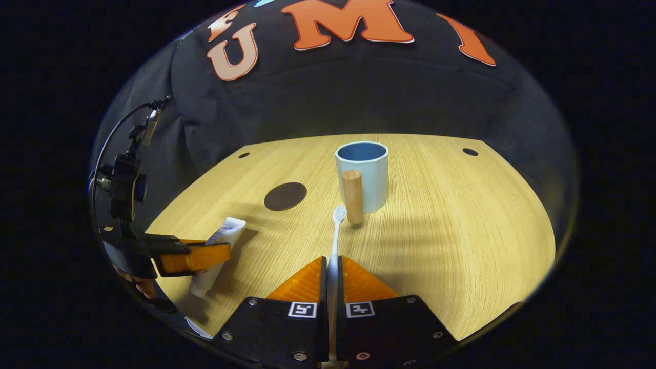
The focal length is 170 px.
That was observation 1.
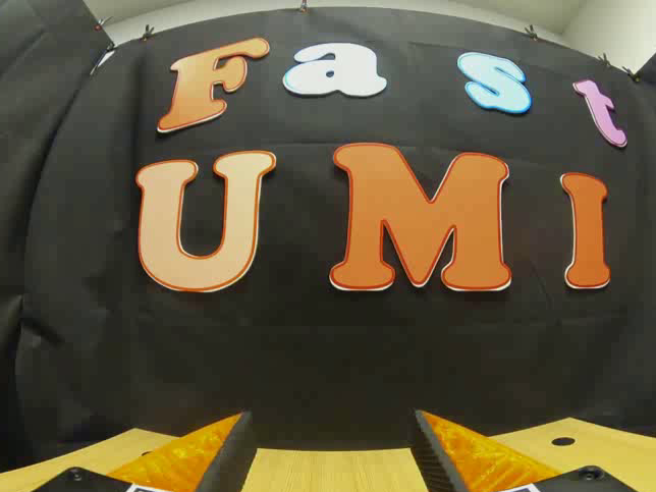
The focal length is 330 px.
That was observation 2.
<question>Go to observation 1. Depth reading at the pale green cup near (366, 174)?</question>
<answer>209 millimetres.</answer>
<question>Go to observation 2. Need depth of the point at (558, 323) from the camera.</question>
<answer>538 millimetres, roughly.</answer>
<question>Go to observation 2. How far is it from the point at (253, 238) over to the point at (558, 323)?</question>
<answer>Approximately 643 millimetres.</answer>
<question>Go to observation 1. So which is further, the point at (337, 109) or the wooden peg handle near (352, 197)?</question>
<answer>The point at (337, 109) is farther.</answer>
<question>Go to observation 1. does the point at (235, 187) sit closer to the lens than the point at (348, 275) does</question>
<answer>No</answer>
